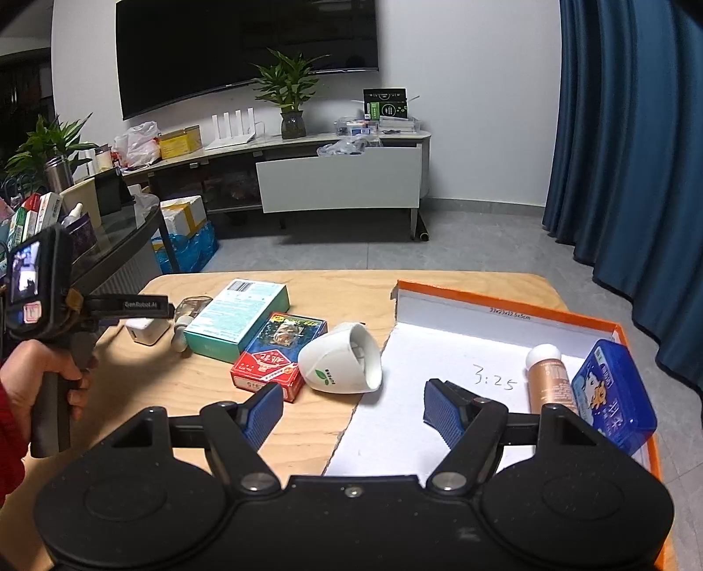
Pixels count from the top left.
Prompt: Compared to the spot at (624,381), how much farther from the lens is the spot at (486,350)?
a: 0.079 m
b: 0.112 m
Response: b

Prompt: From the camera, how far is the spot at (632,306)?
a: 0.947 m
b: 1.363 m
Response: a

Prompt: depth from camera for the spot at (450,320)
a: 0.309 m
b: 0.157 m
c: 0.605 m
Response: a

Prompt: Can you tell how far the spot at (133,269) is from the camera?
a: 0.547 m
b: 1.612 m
c: 0.939 m
Response: a

